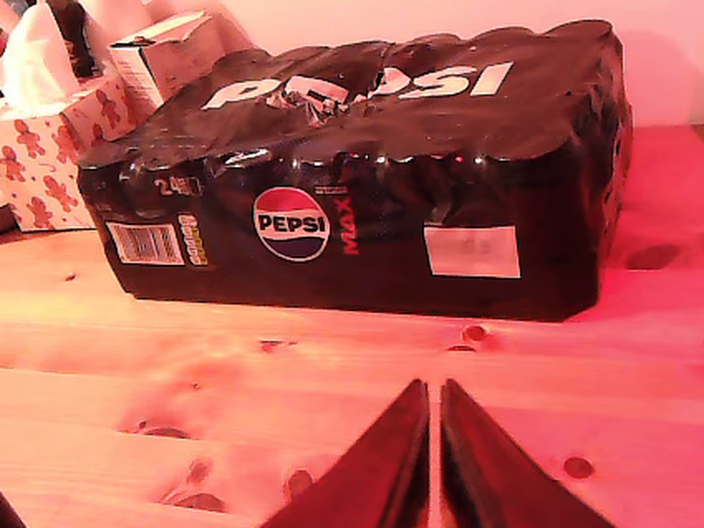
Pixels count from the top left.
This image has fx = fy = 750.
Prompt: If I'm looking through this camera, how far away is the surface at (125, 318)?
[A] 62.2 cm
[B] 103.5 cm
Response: [A]

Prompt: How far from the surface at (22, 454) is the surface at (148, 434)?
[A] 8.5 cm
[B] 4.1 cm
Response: [A]

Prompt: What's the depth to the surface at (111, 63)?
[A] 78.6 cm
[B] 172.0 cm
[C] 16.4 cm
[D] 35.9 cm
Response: [A]

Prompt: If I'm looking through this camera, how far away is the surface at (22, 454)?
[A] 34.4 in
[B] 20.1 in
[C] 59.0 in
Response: [B]

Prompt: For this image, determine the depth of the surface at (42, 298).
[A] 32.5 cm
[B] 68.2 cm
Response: [B]

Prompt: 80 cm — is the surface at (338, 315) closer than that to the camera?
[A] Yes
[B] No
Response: [A]

